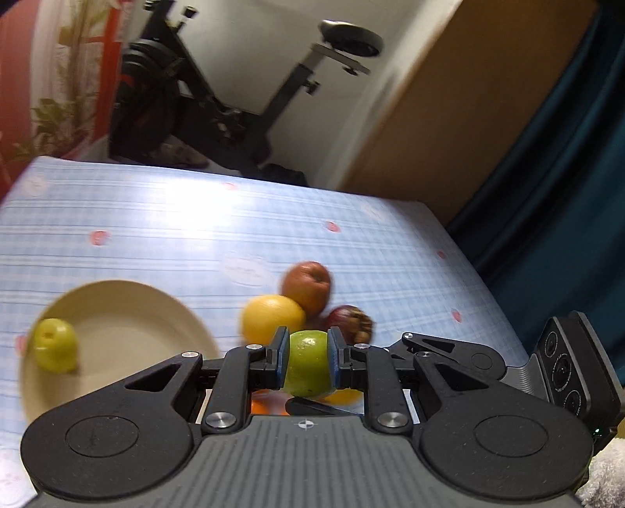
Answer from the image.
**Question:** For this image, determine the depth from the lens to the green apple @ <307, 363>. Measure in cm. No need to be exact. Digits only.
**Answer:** 15

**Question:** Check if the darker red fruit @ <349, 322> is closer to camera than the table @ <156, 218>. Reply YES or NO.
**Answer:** YES

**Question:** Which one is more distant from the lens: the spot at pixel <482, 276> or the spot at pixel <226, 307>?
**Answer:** spot at pixel <482, 276>

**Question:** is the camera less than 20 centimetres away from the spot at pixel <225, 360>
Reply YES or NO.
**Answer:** YES

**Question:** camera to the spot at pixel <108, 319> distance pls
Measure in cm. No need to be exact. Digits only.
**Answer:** 23

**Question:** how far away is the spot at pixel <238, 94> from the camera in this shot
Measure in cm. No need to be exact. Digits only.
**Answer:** 111

